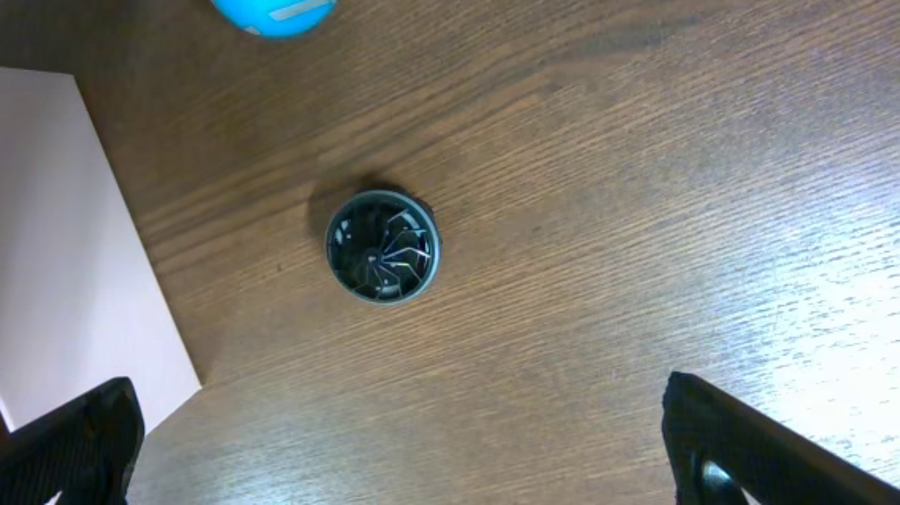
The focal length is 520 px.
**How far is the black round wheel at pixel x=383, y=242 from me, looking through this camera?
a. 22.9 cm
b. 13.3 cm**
a.

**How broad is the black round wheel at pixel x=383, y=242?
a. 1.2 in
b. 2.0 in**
b.

